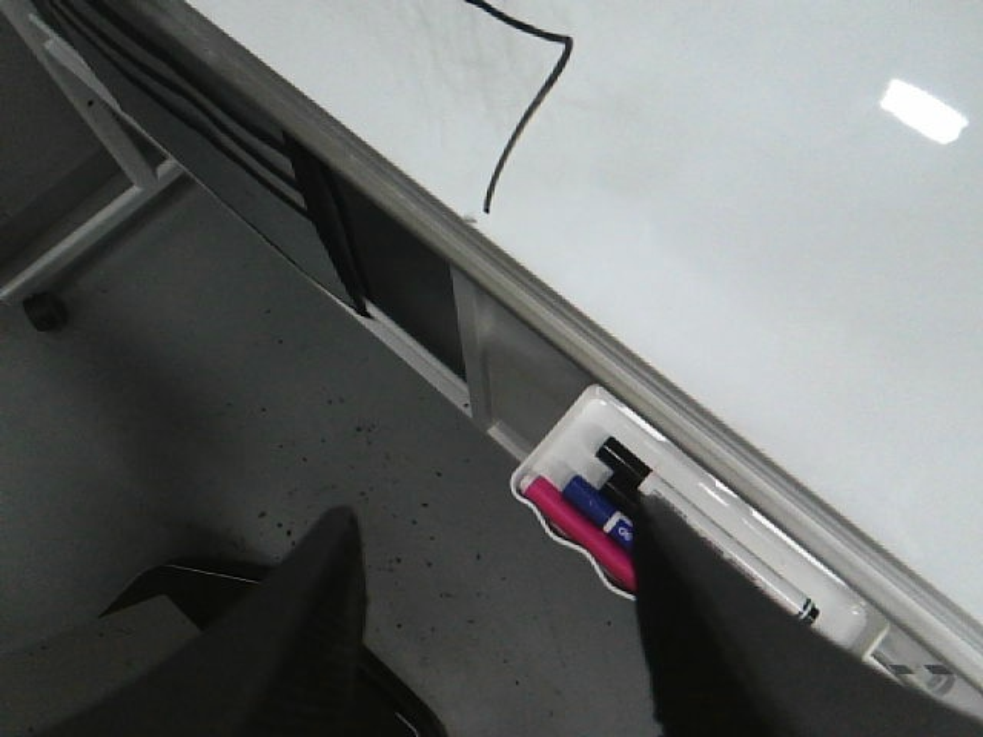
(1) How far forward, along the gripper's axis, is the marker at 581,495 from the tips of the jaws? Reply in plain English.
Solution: Roughly 278 mm.
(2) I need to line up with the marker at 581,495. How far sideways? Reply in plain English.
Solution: Maybe 52 mm to the right.
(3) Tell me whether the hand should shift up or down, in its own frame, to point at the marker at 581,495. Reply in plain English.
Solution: Shift down.
